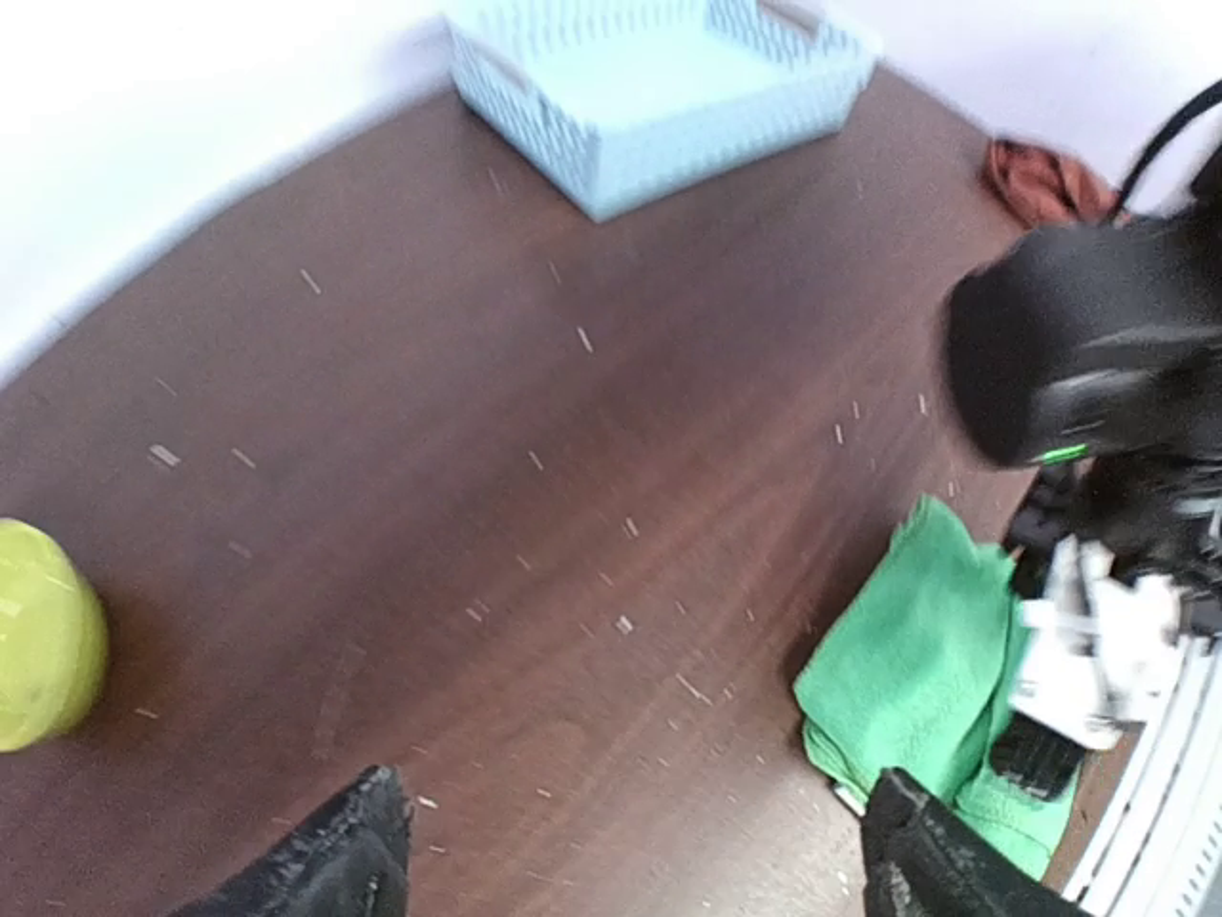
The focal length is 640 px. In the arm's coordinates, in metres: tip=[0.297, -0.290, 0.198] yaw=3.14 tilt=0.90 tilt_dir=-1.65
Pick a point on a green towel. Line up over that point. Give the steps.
Green towel: at (905, 686)
Going straight down, the gripper lands at: (595, 792)
Offset right in the image ≈ 0.144 m
Offset up in the image ≈ 0.042 m
Image right, in the arm's axes = (cos(yaw), sin(yaw)) = (cos(3.14), sin(3.14)) = (-1.000, 0.002)
Image up, in the arm's axes = (-sin(yaw), cos(yaw)) = (-0.002, -1.000)
Move = offset right · image right + offset up · image up = 0.144 · (-1.000, 0.002) + 0.042 · (-0.002, -1.000) = (-0.144, -0.042) m
Target = tip + move = (0.297, -0.290) + (-0.144, -0.042) = (0.153, -0.332) m
Distance to move = √((-0.144)² + (-0.042)²) = 0.150 m
Lined up before moving (within 0.02 m)? 0.150 ≥ 0.02, so no
